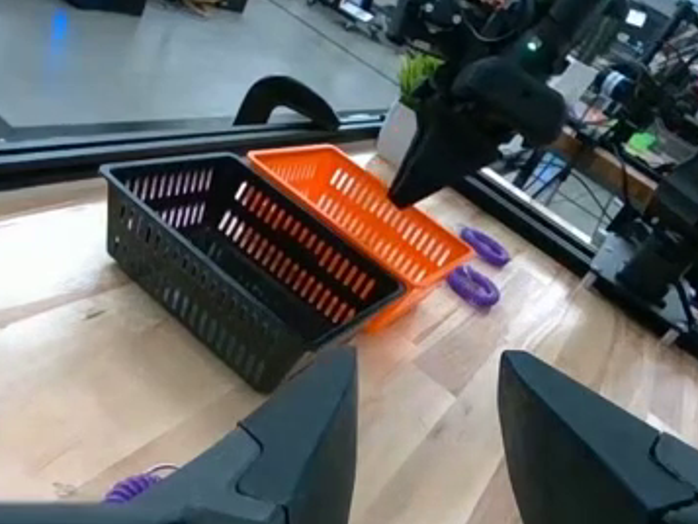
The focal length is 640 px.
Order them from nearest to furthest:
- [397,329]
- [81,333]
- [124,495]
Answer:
[124,495]
[81,333]
[397,329]

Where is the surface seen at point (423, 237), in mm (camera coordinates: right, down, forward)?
(59, -19, 494)

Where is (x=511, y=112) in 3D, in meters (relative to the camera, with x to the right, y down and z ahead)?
(0.091, -0.084, 0.351)

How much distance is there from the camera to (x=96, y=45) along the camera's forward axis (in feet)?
9.296

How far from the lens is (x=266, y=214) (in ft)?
1.391

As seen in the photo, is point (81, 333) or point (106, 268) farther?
point (106, 268)

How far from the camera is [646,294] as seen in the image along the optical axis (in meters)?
0.700

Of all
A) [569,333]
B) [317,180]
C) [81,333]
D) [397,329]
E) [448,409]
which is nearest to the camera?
[81,333]

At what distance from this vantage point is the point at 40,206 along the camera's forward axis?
383 millimetres

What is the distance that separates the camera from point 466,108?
0.394 m

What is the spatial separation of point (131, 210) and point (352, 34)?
4395 millimetres

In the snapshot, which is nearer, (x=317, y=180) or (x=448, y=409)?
(x=448, y=409)

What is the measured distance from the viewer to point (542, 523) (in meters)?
0.084

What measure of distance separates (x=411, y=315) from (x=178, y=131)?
0.247 metres

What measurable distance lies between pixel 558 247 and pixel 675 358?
0.180 meters

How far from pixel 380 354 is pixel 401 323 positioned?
0.169ft

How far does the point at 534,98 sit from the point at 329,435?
0.317m

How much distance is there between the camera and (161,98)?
2.663m

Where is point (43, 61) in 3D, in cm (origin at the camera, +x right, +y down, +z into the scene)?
(-115.2, -75.9, 246.4)

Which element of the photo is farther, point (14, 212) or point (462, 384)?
point (462, 384)

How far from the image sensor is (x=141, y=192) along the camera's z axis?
0.376 m

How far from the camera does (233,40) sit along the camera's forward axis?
3.829 m

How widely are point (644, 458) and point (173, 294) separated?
0.997 ft
